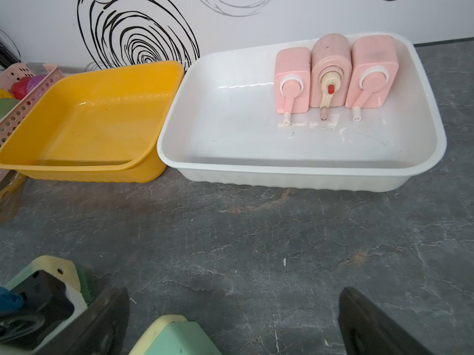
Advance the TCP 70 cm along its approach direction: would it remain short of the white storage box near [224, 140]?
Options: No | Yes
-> No
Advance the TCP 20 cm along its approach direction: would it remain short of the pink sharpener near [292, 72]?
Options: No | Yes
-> Yes
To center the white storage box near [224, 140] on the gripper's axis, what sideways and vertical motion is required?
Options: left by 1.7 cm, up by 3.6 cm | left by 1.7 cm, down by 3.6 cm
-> left by 1.7 cm, down by 3.6 cm
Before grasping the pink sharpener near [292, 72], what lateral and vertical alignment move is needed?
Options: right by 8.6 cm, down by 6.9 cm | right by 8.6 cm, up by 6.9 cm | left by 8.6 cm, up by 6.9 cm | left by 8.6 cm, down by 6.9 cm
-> right by 8.6 cm, up by 6.9 cm
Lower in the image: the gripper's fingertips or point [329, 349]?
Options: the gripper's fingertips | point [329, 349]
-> point [329, 349]
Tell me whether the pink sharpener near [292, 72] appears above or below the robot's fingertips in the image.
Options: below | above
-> above
